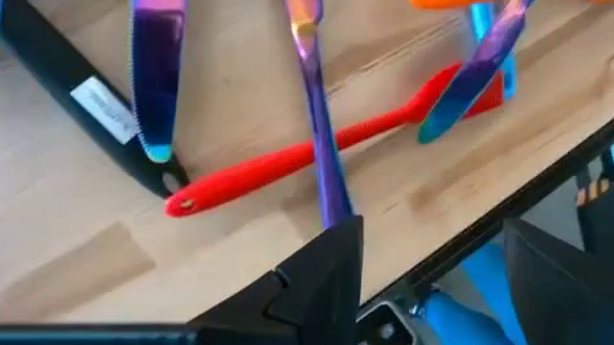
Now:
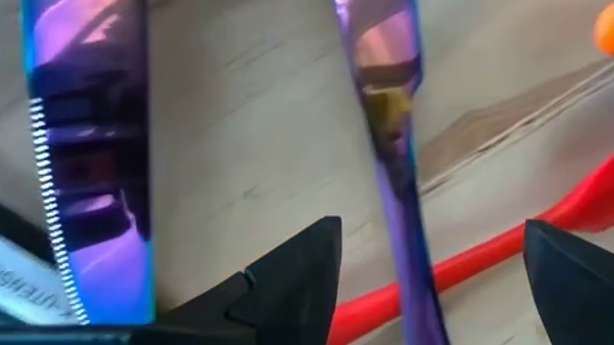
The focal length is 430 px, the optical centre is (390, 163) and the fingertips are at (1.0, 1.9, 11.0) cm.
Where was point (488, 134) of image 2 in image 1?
[366, 59]
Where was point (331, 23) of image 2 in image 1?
out of view
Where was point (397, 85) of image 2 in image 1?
[308, 18]
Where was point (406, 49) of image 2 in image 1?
out of view
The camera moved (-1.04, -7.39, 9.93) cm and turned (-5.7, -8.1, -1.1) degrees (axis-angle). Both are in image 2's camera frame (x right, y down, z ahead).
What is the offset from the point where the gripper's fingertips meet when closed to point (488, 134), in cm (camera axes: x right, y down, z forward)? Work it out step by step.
Same point in image 1: (366, 59)
Lens distortion: small
Without the rotation = (366, 59) rotated by (5.7, 8.1, 1.1) degrees = (430, 12)
Parallax in y = 12 - 134 = -122 px
Pixels from centre = 12 - 163 = -151 px
Depth = (focal length * move down - pixels from centre * move ahead) / parallax = (430 * (-7.39) - (-151) * 9.93) / (-122) = (-3177.7 - (-1499.43)) / (-122) = -1678.27 / (-122) = 13.8 cm
Right of the camera = (x - centre x) * depth / focal length = (488 - 390) * 13.8 / 430 = 3.1 cm
Down from the camera = (y - centre y) * depth / focal length = (134 - 163) * 13.8 / 430 = -0.9 cm
From the fingertips = (right, down, depth) - fingertips = (3.1, -0.9, 13.8) - (1.0, 1.9, 11.0) = (2.1, -2.8, 2.8) cm
If I closed now, would that point be between the fingertips? no
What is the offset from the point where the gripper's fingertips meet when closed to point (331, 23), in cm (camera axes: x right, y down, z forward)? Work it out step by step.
Same point in image 1: out of view, so can't triangulate
Depth ≈ 11.4 cm
Right of the camera = (x - centre x) * depth / focal length = (331 - 390) * 11.4 / 430 = -1.6 cm
Down from the camera = (y - centre y) * depth / focal length = (23 - 163) * 11.4 / 430 = -3.7 cm
From the fingertips = (right, down, depth) - fingertips = (-1.6, -3.7, 11.4) - (1.0, 1.9, 11.0) = (-2.6, -5.6, 0.4) cm
If I closed now, would that point be between the fingertips? no
